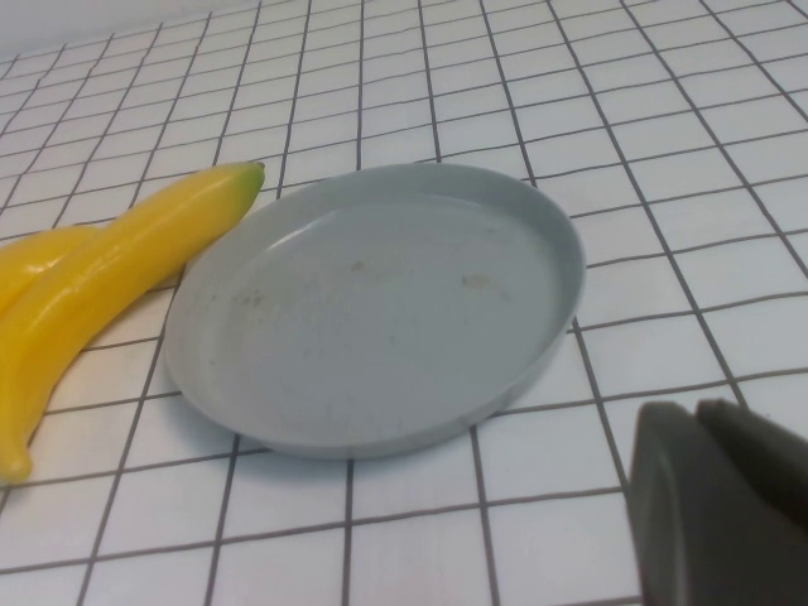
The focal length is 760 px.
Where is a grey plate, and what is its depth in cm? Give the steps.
Location: (379, 303)
Edge pixels: (178, 386), (577, 238)
Apparent size = sqrt((577 - 178)**2 + (386 - 238)**2) = 426 px
Real size ~ 17.8 cm
Depth = focal length * real size / apparent size = 760 * 17.8 / 426 = 31.8 cm
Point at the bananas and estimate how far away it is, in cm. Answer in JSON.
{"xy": [114, 272], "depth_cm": 35.2}
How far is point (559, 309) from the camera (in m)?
0.312
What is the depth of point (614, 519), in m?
0.245
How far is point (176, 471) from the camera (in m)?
0.296
